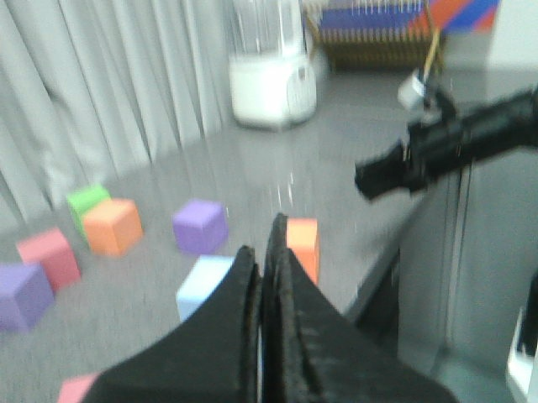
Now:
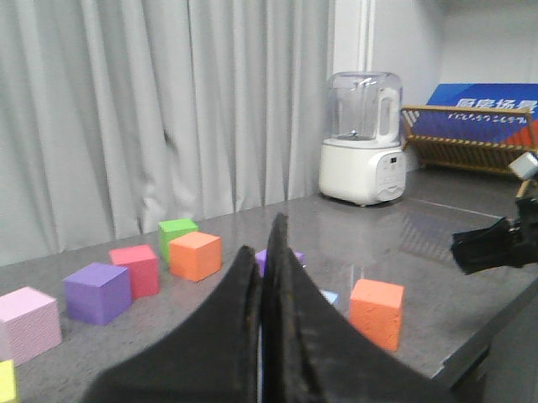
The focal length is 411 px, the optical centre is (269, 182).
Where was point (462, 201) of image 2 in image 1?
[371, 103]
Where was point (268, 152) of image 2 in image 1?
[171, 88]
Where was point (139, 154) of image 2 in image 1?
[23, 122]
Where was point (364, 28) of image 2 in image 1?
out of view
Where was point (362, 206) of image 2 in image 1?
[278, 126]
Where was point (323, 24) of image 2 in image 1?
out of view
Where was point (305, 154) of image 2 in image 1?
[212, 81]
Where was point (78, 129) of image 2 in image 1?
out of view
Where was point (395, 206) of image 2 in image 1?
[309, 118]
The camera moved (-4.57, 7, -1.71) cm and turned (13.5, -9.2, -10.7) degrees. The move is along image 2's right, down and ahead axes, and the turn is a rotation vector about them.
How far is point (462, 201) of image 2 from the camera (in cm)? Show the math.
Match in image 1: (371, 103)
Lens distortion: small
Without the rotation = (371, 103) rotated by (-13.5, 9.2, 10.7) degrees = (447, 226)
Shift in y = 226 - 201 = 25 px
Pixels from centre = 226 - 182 = 44 px
Depth = (focal length * move down - pixels from centre * move ahead) / shift = (411 * 7 - 44 * (-1.71)) / 25 = (2877 - (-75.24)) / 25 = 2952.24 / 25 = 118.1 cm
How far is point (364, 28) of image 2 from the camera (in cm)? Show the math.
Match in image 1: out of view, so can't triangulate
Depth by eye ~ 120.7 cm
